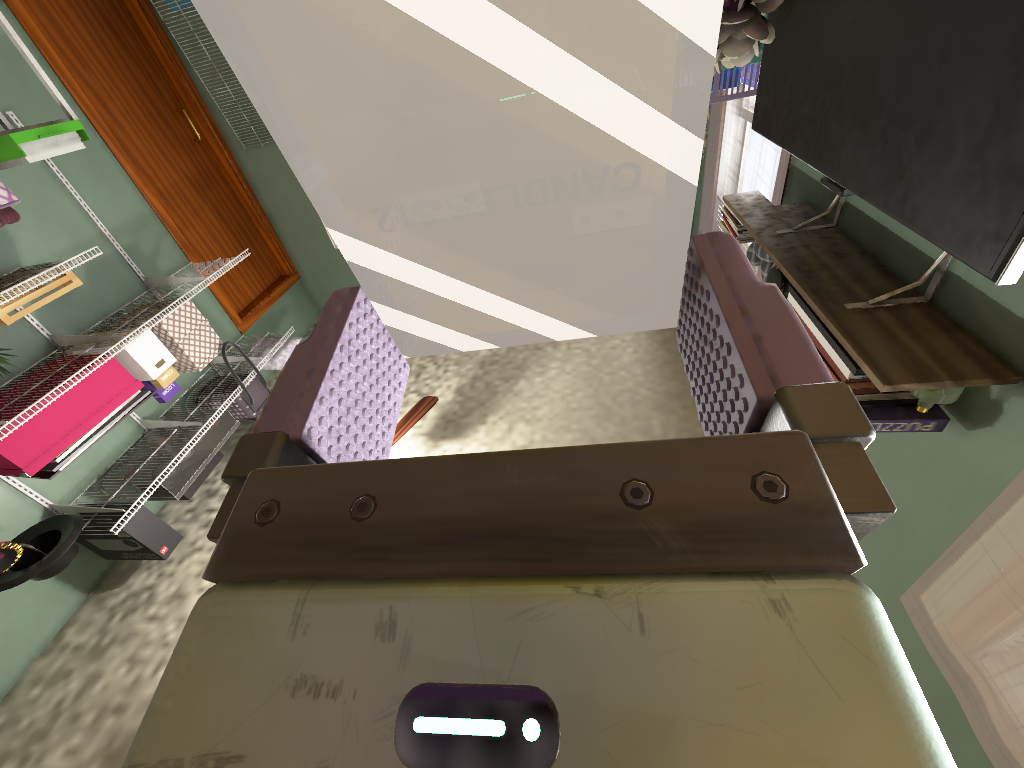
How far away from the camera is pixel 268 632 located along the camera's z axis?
0.059 meters

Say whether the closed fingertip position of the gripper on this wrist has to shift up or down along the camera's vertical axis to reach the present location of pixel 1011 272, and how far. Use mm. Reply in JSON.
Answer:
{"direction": "up", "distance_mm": 56}

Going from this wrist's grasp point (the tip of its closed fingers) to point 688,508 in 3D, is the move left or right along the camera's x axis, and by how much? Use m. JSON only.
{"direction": "right", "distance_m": 0.020}

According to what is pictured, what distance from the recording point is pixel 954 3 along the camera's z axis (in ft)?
1.046

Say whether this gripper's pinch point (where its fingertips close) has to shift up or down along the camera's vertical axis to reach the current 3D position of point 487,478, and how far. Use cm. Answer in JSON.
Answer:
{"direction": "down", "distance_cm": 3.7}

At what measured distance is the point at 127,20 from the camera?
2264 mm

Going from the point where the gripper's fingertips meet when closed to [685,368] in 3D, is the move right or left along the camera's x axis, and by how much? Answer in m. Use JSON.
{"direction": "right", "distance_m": 0.046}

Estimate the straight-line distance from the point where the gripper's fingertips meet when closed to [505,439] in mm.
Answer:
1971

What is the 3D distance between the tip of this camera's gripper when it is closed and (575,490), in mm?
76

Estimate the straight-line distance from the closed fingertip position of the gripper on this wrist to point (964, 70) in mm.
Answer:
435

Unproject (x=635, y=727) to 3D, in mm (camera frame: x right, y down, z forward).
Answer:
(13, 37, 45)

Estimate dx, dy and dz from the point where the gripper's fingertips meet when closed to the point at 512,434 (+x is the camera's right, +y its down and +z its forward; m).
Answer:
(-0.002, 0.272, 1.965)

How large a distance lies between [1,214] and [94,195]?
2.305ft

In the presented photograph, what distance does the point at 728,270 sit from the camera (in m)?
0.095

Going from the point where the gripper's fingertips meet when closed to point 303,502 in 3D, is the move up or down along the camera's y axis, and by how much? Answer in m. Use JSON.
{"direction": "down", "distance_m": 0.042}

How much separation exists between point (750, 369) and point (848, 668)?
0.158 feet

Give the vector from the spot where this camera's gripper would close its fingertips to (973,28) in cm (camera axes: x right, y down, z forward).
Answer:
(32.9, -23.5, 17.6)

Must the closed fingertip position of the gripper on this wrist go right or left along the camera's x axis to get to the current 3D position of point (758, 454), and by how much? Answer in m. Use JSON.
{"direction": "right", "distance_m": 0.031}

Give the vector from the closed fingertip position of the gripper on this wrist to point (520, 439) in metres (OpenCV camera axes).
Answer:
(0.037, 0.292, 1.930)

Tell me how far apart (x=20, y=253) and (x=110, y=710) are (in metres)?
1.774
